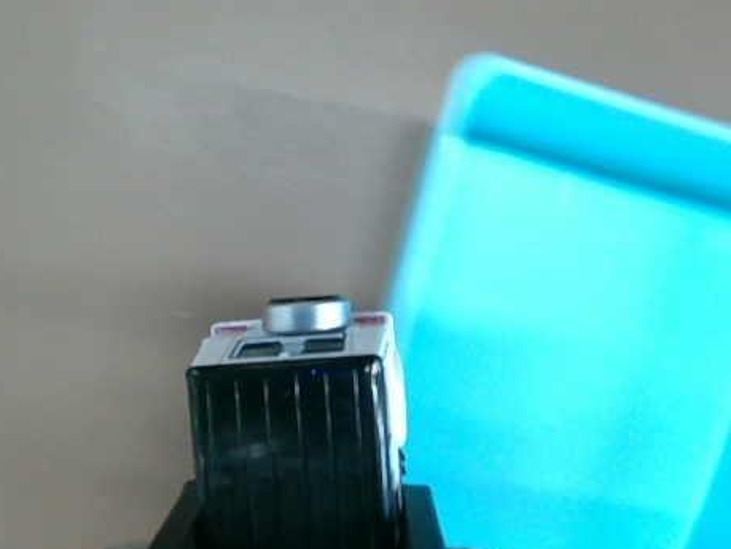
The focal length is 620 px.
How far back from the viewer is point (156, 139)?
32.4 centimetres

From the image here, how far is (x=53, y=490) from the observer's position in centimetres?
34.1

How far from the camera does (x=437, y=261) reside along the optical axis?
0.343 metres

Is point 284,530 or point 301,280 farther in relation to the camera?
point 301,280

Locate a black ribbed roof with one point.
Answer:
(301, 500)

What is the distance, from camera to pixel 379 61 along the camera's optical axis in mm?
329

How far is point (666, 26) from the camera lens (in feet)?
1.111

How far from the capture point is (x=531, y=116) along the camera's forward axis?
280 mm

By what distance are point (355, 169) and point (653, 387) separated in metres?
0.216

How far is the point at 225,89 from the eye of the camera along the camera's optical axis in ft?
1.063

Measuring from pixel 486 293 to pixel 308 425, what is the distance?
23.1 cm

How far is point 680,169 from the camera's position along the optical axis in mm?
302

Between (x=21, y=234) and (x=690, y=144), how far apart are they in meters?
0.328

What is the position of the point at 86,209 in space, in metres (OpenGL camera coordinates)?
(-0.149, 0.035, -0.325)

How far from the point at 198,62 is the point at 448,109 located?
134mm

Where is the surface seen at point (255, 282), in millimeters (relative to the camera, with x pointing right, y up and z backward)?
(-60, -5, -337)

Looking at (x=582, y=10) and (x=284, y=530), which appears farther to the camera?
(x=582, y=10)

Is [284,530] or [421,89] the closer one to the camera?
[284,530]
